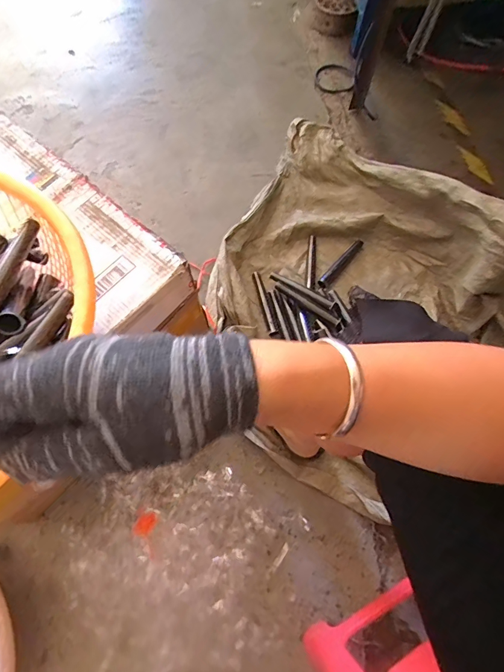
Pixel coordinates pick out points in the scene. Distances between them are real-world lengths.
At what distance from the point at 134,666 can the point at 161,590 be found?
14.9cm

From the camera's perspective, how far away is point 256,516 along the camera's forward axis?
2.239 feet

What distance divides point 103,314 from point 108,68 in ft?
3.08

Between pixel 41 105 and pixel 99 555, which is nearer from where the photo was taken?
pixel 99 555

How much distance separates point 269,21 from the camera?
3.299ft

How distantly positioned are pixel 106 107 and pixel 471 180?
96.8 cm

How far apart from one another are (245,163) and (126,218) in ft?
1.67

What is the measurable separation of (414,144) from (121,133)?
31.17 inches

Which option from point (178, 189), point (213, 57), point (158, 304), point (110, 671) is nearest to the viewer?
point (158, 304)

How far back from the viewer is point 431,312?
816 millimetres

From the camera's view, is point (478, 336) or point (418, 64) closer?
point (478, 336)

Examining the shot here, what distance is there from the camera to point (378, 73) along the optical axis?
3.254 feet

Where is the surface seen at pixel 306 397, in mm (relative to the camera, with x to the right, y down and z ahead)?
(28, 31, 200)

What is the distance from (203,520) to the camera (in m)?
0.65

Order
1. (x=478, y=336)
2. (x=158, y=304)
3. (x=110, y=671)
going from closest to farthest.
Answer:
(x=158, y=304), (x=110, y=671), (x=478, y=336)

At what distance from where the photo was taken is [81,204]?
1.884ft

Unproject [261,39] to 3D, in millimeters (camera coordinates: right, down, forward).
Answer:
(26, -773, 1026)

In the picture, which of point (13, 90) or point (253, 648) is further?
point (13, 90)

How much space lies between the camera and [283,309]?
2.684ft

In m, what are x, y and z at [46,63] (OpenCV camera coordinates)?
(-0.575, -0.760, 1.099)

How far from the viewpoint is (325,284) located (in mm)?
844

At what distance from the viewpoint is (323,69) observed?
3.562 ft

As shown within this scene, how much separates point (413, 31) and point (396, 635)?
52.35 inches
